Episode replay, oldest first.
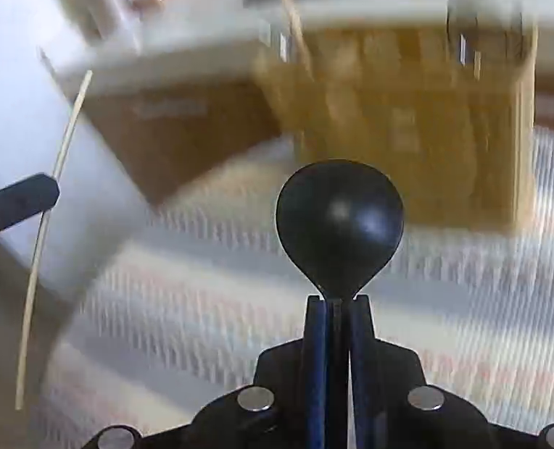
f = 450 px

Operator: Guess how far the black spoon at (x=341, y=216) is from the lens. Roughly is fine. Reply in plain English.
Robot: The distance between the camera and the black spoon at (x=341, y=216) comes out to 12 centimetres.
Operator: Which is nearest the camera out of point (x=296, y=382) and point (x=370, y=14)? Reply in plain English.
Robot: Between point (x=296, y=382) and point (x=370, y=14), the one that comes first in depth is point (x=296, y=382).
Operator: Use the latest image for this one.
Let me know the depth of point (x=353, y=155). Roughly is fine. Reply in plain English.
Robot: The camera sees point (x=353, y=155) at a depth of 31 centimetres.
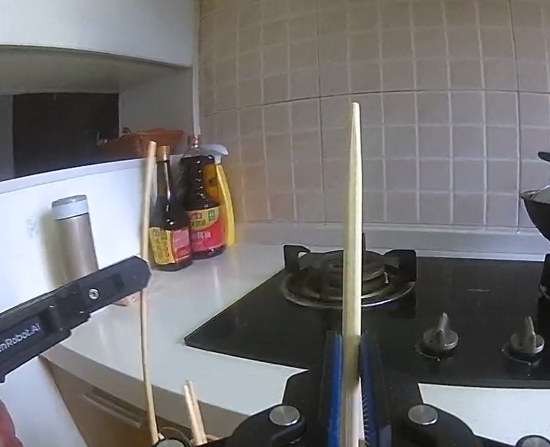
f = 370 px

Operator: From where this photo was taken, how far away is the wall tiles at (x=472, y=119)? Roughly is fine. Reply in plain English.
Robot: The camera is separated from the wall tiles at (x=472, y=119) by 67 centimetres.
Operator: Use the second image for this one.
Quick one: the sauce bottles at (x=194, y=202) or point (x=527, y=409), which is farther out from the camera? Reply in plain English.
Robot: Comparing the sauce bottles at (x=194, y=202) and point (x=527, y=409), the more distant object is the sauce bottles at (x=194, y=202).
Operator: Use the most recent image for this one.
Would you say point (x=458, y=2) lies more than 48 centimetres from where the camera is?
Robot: Yes.
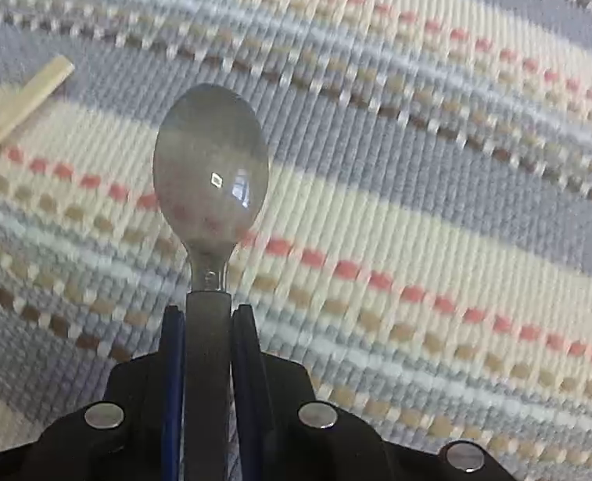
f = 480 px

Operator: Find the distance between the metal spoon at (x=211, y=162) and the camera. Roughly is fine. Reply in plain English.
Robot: The picture puts the metal spoon at (x=211, y=162) at a depth of 13 centimetres.
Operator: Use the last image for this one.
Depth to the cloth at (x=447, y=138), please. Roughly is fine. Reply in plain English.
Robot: The range from the camera to the cloth at (x=447, y=138) is 19 centimetres.
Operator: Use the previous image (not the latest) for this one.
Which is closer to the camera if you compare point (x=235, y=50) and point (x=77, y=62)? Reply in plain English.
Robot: Of point (x=235, y=50) and point (x=77, y=62), the lower depth value goes to point (x=77, y=62).
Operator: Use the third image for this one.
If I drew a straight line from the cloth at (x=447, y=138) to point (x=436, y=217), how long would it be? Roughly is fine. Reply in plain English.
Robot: In the real scene, the cloth at (x=447, y=138) and point (x=436, y=217) are separated by 4 centimetres, point to point.
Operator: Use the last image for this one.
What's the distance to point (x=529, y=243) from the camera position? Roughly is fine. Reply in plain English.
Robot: Point (x=529, y=243) is at a depth of 18 centimetres.
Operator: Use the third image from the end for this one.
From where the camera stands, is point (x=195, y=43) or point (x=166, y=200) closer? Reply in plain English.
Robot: Of point (x=195, y=43) and point (x=166, y=200), the one in front from the camera's view is point (x=195, y=43).
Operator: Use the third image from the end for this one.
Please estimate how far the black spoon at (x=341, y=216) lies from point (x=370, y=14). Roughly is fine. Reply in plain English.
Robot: Taking depth into account, the black spoon at (x=341, y=216) and point (x=370, y=14) are 33 centimetres apart.
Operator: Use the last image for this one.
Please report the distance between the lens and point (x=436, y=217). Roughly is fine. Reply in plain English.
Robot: The z-distance from the camera to point (x=436, y=217) is 18 centimetres.
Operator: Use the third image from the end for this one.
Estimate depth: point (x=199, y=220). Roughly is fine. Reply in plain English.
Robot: The picture puts point (x=199, y=220) at a depth of 45 centimetres.
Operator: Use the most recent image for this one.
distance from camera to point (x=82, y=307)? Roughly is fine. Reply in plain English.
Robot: The distance between the camera and point (x=82, y=307) comes out to 16 centimetres.
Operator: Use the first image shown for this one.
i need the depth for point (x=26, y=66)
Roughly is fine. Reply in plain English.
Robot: The estimated depth of point (x=26, y=66) from the camera is 60 centimetres.
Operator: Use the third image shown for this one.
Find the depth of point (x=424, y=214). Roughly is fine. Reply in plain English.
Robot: Looking through the camera, point (x=424, y=214) is about 18 centimetres away.
